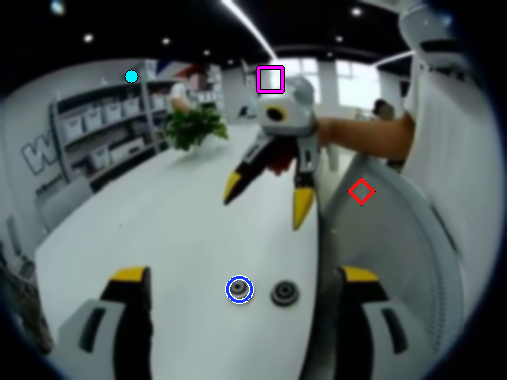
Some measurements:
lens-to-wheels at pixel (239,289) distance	24.1 cm
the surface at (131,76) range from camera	168.8 cm
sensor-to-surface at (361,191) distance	27.6 cm
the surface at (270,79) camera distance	467.2 cm
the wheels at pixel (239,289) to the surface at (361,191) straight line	28.6 cm
